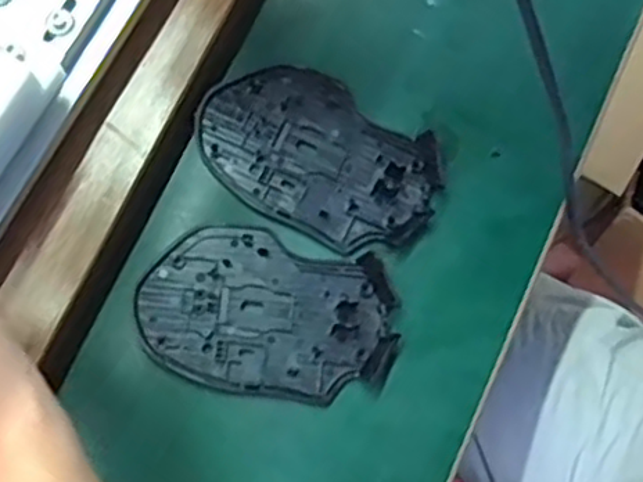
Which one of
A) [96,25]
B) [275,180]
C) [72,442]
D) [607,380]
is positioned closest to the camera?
[72,442]

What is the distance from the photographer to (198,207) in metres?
0.392

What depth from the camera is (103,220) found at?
0.369 meters

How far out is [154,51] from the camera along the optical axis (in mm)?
385

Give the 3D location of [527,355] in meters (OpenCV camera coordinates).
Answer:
(0.132, 0.074, 0.542)

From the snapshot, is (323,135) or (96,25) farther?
(323,135)

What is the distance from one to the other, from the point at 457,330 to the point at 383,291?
0.041 metres

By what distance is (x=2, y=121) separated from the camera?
313 millimetres

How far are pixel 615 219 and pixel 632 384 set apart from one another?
0.299 metres

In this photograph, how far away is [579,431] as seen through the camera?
21.24 inches

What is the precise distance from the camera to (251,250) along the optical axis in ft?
1.272

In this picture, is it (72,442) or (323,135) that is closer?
(72,442)

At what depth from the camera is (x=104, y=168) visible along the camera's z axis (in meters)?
0.369

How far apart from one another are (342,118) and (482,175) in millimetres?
75

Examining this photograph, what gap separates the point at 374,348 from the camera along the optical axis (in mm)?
382

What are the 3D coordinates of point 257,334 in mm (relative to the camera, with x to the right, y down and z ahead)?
(-29, 43, 380)

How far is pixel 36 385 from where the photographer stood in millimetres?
262

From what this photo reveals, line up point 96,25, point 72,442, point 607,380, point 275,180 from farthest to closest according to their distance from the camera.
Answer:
1. point 607,380
2. point 275,180
3. point 96,25
4. point 72,442

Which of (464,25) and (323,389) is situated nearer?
(323,389)

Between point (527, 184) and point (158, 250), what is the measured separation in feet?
0.602

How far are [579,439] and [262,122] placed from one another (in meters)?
0.301

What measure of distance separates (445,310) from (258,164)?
0.113m

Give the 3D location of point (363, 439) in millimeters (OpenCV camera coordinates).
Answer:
(19, 90, 379)
